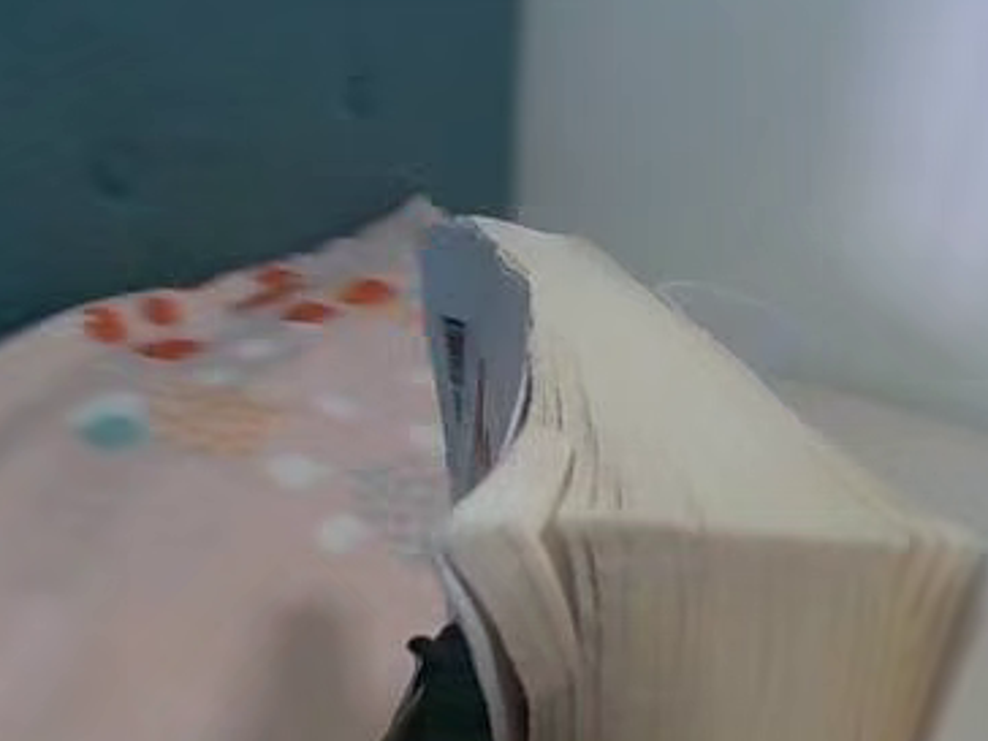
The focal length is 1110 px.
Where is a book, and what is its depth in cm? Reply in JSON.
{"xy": [720, 625], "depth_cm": 6.0}
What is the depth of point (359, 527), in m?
0.468
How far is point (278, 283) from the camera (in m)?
0.645
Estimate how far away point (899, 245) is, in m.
0.824
